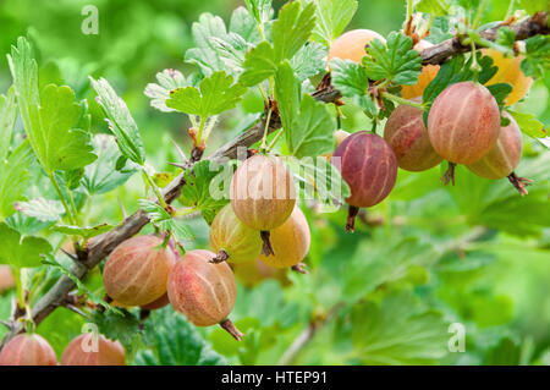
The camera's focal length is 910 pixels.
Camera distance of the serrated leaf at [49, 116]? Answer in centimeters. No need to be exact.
It's roughly 27 cm from the lens.
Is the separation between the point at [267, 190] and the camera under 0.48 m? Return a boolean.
True
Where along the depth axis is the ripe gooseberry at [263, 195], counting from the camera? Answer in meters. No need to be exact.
Close to 0.23 m.
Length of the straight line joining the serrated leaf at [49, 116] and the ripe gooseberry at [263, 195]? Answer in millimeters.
That's roughly 75 mm.
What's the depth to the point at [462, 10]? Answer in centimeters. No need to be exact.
The depth is 24 cm.
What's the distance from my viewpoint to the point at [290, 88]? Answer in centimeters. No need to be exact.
Roughly 24 cm.
